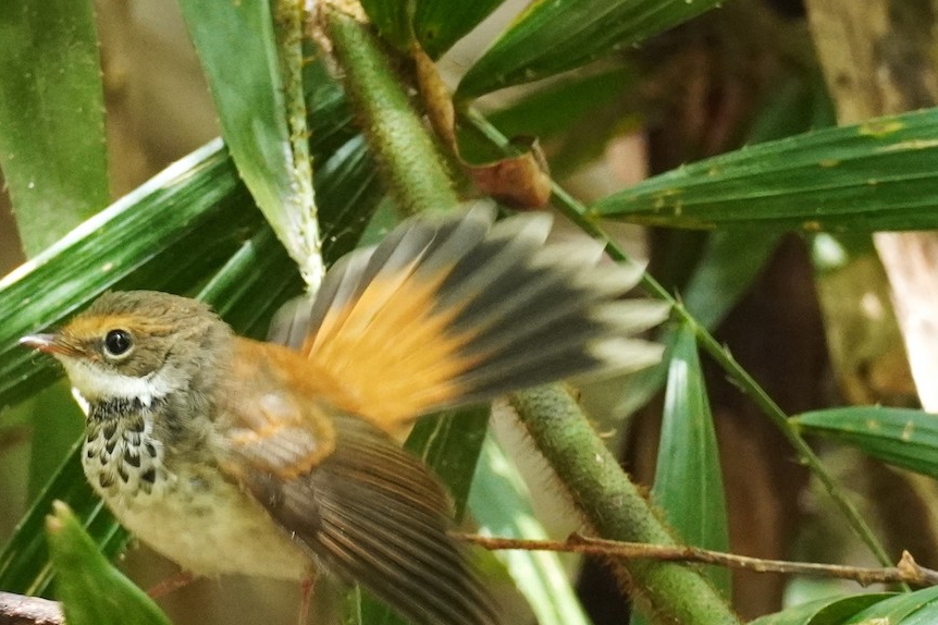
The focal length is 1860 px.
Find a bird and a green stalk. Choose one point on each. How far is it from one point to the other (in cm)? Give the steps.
Bird: pixel (340, 405), depth ≈ 28.0 cm
Green stalk: pixel (546, 404), depth ≈ 27.1 cm
Difference in the image plane ≈ 3.0 cm
Depth difference = 28.0 - 27.1 = 0.9 cm
Distance = √(difference in the image plane² + depth difference²) = √(3.0² + 0.9²) = 3.1 cm
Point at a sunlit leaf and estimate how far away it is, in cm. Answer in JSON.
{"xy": [42, 299], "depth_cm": 27.7}
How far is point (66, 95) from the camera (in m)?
0.278
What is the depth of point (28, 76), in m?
0.277
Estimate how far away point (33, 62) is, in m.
0.277
